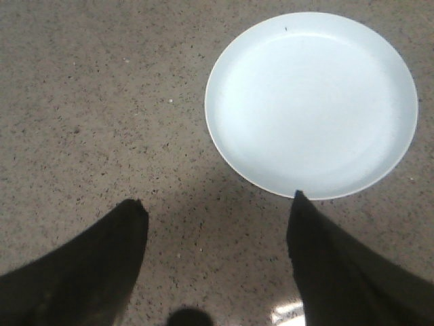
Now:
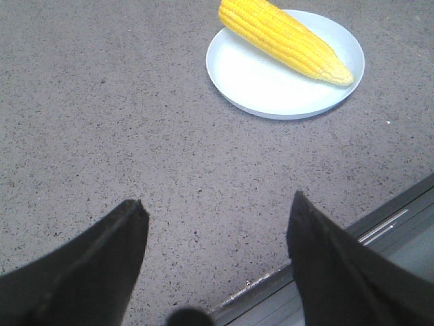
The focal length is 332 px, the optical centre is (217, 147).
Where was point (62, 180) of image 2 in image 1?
hidden
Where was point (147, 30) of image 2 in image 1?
[125, 41]
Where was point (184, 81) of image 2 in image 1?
[178, 128]
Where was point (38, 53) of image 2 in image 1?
out of view
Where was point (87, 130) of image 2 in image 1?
[67, 207]
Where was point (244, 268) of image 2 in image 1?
out of view
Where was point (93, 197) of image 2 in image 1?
hidden
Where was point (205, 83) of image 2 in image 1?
[204, 131]
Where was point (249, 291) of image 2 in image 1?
out of view
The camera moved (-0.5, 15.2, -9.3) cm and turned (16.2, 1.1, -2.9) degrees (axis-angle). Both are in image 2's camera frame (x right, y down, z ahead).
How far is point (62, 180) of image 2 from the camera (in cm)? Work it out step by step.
Match in image 1: hidden, so can't triangulate
Depth ≈ 33.8 cm
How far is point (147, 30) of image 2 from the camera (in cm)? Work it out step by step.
Match in image 1: (125, 41)
Lens distortion: small
With the camera's turn undone = (125, 41) rotated by (-16.2, -1.1, 2.9) degrees = (126, 134)
Disparity in y = 134 − 30 = 104 px
Pixels from centre = 134 − 147 = -13 px
Depth = (focal length × move down − pixels from centre × move ahead) ÷ disparity = (332 × 15.2 − (-13) × (-9.3)) ÷ 104 = (5046.4 − 120.9) ÷ 104 = 4925.5 ÷ 104 = 47.4 cm
